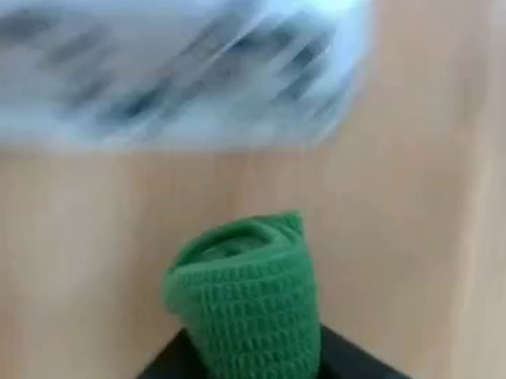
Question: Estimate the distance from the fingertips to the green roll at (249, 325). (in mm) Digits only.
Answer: 31

